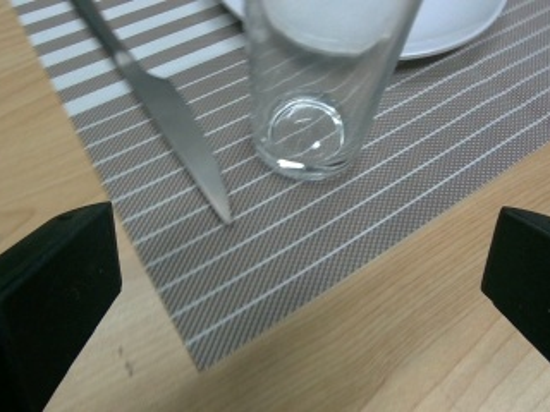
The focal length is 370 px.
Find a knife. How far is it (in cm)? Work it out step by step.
Location: (160, 103)
Edges: (146, 114), (177, 92)
Apparent size = sqrt((177 - 146)^2 + (114 - 92)^2) = 38 px
Actual size: about 2.2 cm
Depth = focal length * actual size / apparent size = 370 * 2.2 / 38 = 21.4 cm
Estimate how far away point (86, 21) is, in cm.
23.8
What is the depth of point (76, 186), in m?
0.186
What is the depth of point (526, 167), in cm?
19.3
